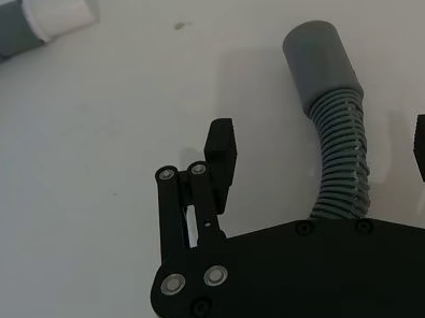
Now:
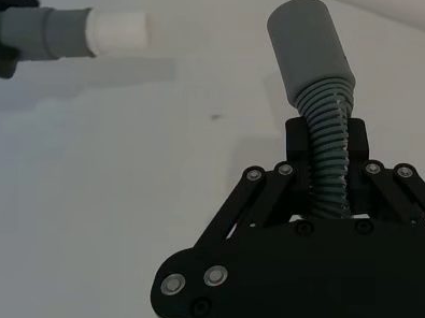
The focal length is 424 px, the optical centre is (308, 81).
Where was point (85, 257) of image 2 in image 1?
[43, 220]
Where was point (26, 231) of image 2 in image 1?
out of view
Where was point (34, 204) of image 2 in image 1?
out of view
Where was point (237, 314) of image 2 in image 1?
on the gripper
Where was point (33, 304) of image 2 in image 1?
out of view
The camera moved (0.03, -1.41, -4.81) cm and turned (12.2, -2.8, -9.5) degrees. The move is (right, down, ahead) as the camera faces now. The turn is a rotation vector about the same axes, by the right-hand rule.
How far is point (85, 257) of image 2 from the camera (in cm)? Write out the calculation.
Same point in image 1: (43, 220)
Lens distortion: small
With the camera's turn undone = (43, 220) rotated by (-12.2, 2.8, 9.5) degrees = (22, 273)
Disparity in x = 22 − 85 = -63 px
Pixels from centre = 22 − 308 = -286 px
Depth = (focal length × move right − pixels from centre × move ahead) / disparity = (424 × 0.03 − (-286) × (-4.81)) / (-63) = (12.72 − 1375.66) / (-63) = -1362.94 / (-63) = 21.6 cm
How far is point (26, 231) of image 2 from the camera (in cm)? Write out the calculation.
Same point in image 1: out of view, so can't triangulate
Depth ≈ 22.1 cm
